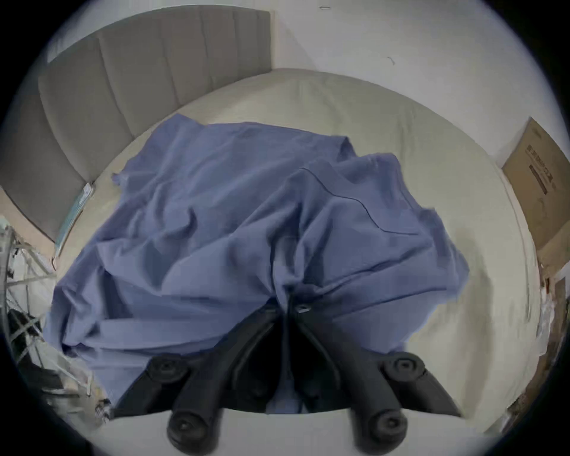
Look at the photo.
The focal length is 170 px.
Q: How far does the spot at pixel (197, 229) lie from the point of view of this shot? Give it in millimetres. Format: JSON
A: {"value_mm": 128}
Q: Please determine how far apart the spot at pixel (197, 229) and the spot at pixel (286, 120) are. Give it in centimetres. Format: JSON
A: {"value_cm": 21.8}
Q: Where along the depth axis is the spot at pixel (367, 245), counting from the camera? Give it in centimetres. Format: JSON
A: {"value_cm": 10.8}
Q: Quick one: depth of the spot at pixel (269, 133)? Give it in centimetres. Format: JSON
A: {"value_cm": 19.8}
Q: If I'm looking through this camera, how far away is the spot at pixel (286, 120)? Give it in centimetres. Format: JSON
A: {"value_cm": 23.6}
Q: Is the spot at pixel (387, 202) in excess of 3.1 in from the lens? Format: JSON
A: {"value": true}
